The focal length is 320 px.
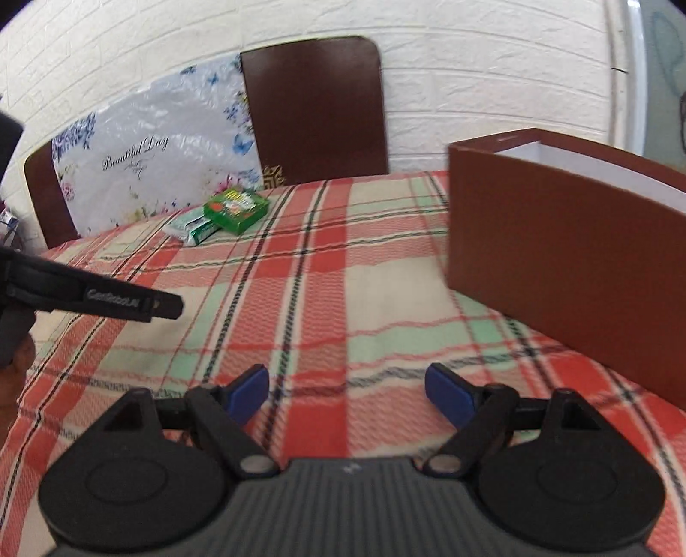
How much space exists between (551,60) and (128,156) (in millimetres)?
760

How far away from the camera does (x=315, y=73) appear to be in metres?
0.379

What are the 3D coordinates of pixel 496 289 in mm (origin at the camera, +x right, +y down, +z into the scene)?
(92, -1, 186)

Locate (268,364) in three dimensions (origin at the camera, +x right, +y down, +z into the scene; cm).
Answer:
(-4.8, 4.2, 17.8)

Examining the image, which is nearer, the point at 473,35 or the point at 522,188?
the point at 522,188

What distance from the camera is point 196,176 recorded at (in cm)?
45.7

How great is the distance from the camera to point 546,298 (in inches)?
6.18

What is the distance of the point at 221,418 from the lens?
71mm

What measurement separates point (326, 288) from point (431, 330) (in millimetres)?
86

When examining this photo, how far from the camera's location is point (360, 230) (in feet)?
0.992

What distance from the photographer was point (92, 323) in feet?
0.747

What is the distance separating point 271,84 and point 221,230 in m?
0.235

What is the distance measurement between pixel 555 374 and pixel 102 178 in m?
0.702

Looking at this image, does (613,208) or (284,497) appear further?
(613,208)

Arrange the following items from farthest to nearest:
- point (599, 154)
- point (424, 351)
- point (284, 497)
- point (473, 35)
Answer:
point (473, 35) → point (599, 154) → point (424, 351) → point (284, 497)

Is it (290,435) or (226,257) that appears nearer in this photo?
(290,435)

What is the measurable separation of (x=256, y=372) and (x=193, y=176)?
1.519 ft

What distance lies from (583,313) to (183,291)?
0.299m

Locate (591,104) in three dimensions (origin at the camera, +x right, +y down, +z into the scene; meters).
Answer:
(0.452, -0.353, 0.387)

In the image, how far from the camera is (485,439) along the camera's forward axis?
6.3cm

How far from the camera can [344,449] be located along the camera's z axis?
0.420 ft

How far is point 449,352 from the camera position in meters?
0.168

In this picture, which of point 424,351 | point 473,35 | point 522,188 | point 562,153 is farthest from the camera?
point 473,35
